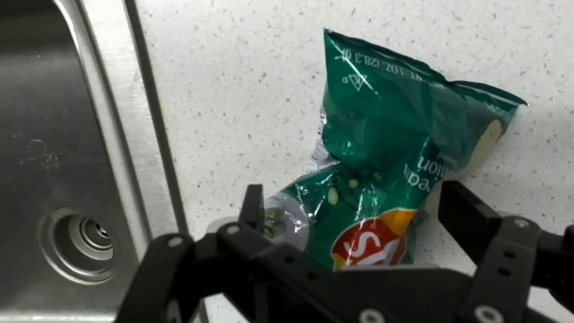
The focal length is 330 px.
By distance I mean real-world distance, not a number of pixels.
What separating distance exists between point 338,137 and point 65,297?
0.481m

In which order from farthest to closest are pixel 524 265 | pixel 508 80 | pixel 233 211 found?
pixel 233 211 → pixel 508 80 → pixel 524 265

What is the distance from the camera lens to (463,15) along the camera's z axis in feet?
0.610

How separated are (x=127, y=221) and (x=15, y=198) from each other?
27.3 centimetres

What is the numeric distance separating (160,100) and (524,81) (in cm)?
22.6

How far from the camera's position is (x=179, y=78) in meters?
0.215

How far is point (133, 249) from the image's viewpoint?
0.877 ft

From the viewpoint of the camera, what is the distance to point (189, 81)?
215 millimetres

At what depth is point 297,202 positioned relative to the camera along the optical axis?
16.3 cm

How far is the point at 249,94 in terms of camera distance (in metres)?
0.213

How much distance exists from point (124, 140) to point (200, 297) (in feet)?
0.503

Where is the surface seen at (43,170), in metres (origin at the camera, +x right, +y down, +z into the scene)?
(-0.298, 0.010, 0.399)

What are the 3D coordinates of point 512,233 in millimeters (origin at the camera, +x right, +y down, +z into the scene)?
(73, 23, 108)

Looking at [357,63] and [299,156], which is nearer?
[357,63]

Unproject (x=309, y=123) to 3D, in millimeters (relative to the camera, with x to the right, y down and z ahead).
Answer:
(13, -26, 214)

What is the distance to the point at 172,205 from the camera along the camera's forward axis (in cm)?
24.0

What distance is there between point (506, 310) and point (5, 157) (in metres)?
0.508

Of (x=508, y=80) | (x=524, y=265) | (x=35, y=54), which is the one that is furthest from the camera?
(x=35, y=54)

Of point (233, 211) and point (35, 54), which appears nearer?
point (233, 211)

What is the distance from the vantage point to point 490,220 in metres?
0.123

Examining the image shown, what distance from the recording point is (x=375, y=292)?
8.6 centimetres

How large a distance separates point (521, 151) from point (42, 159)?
0.478 metres

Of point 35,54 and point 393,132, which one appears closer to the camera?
point 393,132
